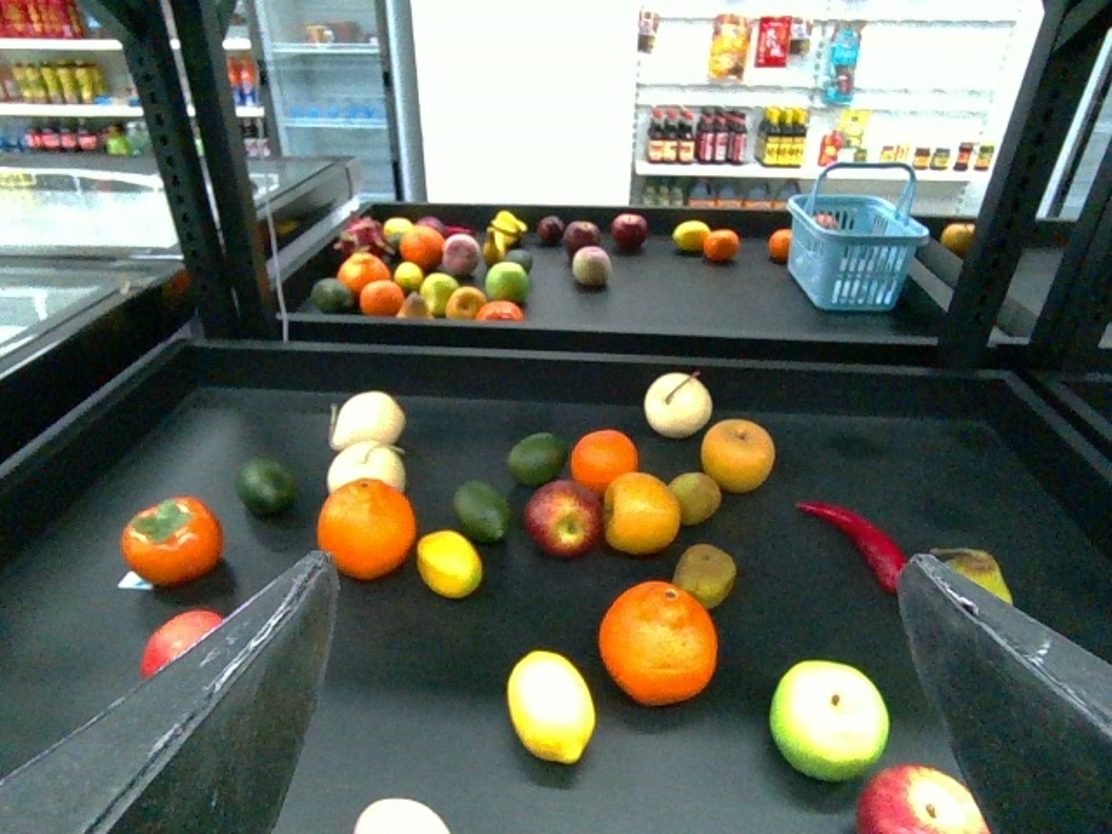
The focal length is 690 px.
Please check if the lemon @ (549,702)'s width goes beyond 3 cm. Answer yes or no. Yes
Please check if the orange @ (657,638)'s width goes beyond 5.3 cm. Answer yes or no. Yes
